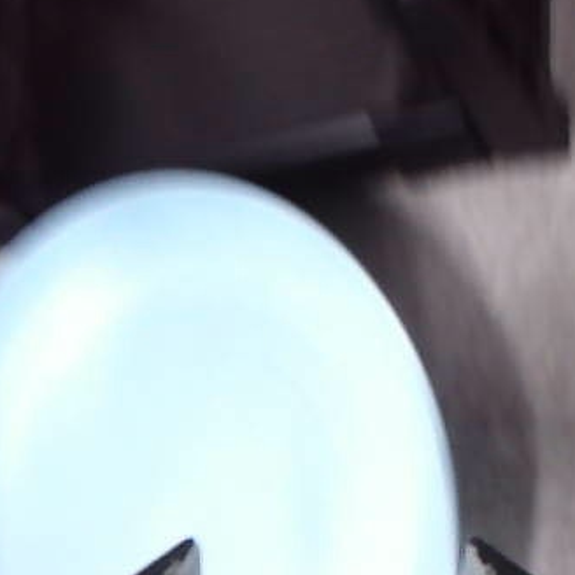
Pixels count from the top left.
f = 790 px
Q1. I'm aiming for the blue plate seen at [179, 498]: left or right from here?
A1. left

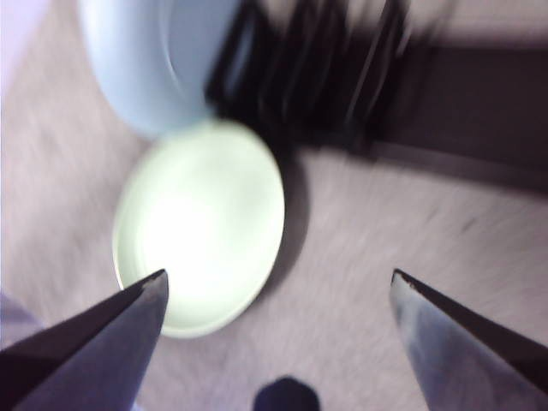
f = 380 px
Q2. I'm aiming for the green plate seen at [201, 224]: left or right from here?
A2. left

